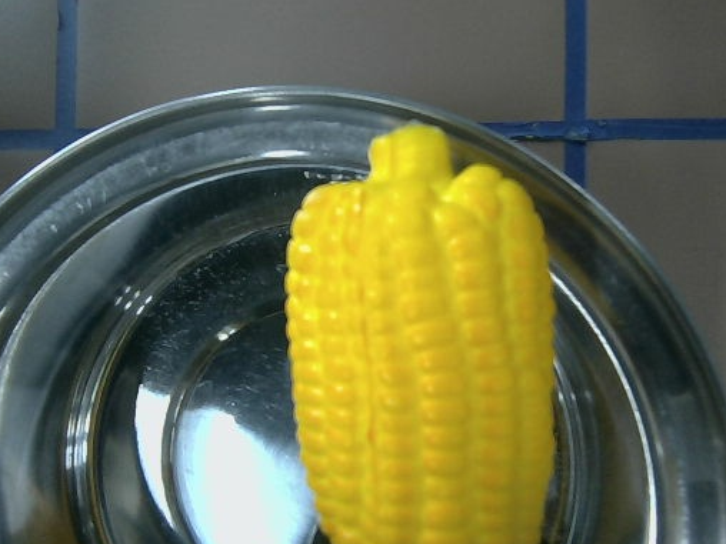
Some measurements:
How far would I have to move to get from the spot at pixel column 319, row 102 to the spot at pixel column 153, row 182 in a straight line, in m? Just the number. 0.055
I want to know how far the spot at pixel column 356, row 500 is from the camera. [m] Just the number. 0.120
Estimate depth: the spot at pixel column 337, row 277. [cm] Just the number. 12.3
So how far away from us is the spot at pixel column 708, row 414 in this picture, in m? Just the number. 0.181
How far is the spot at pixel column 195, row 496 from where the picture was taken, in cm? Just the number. 27.6
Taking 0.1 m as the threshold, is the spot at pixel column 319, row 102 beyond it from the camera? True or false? true
